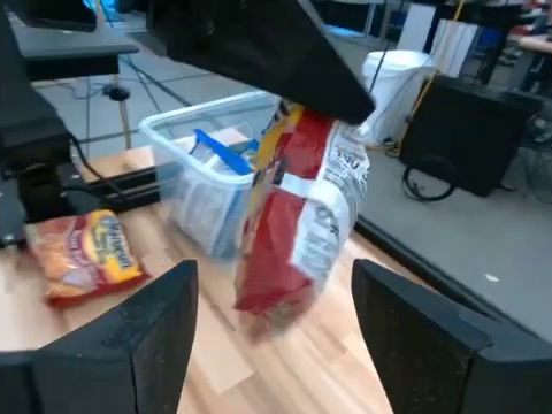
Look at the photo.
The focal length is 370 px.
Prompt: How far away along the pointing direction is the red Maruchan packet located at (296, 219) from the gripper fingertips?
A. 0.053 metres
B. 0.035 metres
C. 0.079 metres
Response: B. 0.035 metres

